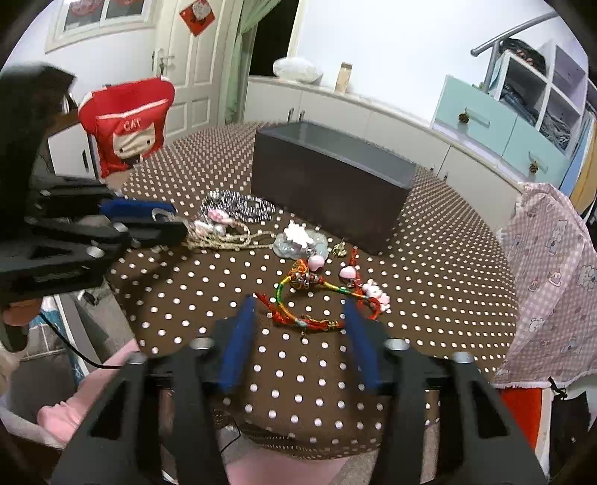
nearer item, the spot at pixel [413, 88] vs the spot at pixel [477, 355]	The spot at pixel [477, 355]
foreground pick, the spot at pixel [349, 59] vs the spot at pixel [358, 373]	The spot at pixel [358, 373]
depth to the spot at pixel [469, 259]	8.5 inches
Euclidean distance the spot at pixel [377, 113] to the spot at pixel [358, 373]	40.2 inches
